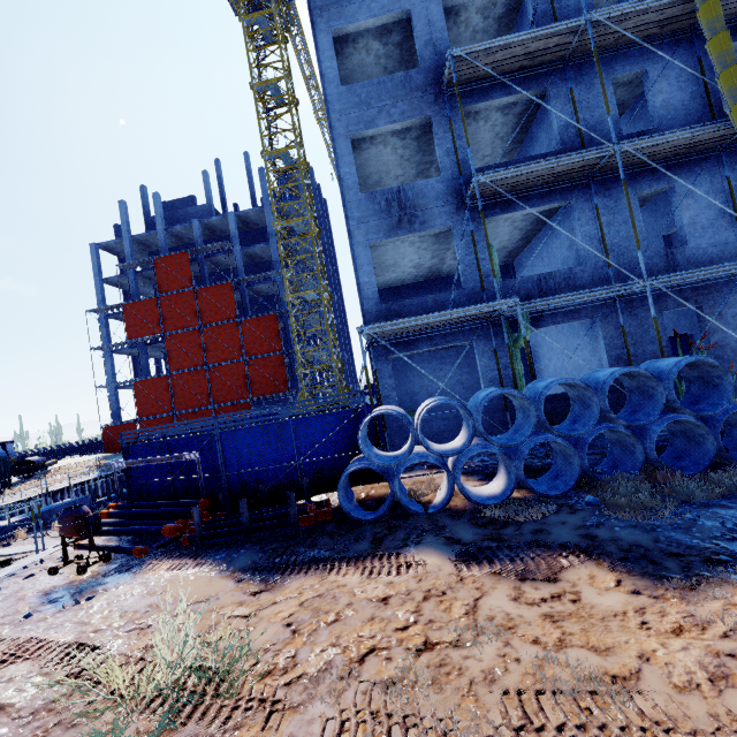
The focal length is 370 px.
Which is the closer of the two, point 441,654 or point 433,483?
point 441,654

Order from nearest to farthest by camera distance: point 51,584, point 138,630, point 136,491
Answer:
1. point 138,630
2. point 51,584
3. point 136,491

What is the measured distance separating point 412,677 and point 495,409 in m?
9.59

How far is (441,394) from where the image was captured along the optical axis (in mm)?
20250

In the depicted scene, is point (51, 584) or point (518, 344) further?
point (518, 344)

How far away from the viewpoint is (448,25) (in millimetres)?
14469

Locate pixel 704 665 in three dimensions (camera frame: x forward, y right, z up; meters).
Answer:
(3.13, 2.85, -2.52)

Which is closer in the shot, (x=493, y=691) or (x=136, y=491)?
(x=493, y=691)

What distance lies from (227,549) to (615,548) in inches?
270

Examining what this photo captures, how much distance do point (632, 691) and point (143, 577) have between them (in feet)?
24.7

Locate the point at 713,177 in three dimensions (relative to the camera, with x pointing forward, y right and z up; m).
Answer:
(11.83, 11.07, 6.12)

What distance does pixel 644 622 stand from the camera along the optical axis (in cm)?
378

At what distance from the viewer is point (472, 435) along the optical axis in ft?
25.0

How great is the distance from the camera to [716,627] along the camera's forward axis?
11.5 ft

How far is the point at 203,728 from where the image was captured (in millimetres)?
3457

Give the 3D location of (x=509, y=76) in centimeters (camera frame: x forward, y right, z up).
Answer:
(1261, 483, 999)

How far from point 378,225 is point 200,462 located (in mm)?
9430

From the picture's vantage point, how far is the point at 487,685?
3305mm

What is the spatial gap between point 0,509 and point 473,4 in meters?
32.3

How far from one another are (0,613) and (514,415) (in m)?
12.8

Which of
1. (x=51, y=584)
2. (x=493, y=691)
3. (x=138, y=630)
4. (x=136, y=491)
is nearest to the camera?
(x=493, y=691)

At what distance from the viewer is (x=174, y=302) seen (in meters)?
37.1

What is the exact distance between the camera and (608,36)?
1159cm
